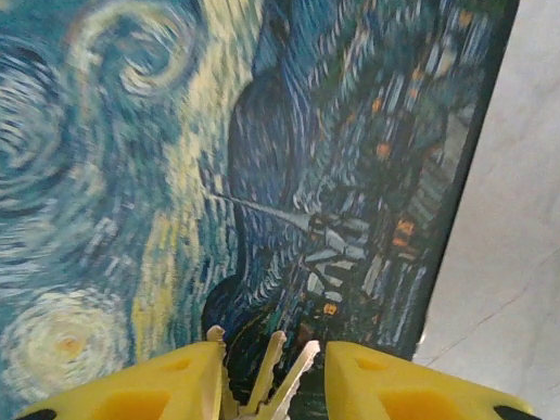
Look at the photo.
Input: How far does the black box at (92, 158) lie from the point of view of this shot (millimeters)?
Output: around 114 millimeters
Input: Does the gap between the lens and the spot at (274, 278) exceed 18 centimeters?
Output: nope
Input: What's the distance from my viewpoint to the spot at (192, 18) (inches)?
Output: around 4.8 inches
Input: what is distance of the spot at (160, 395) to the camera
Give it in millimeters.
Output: around 69 millimeters
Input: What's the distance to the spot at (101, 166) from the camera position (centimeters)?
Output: around 11.4 centimeters
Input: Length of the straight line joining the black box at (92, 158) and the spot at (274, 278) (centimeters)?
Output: around 5.9 centimeters
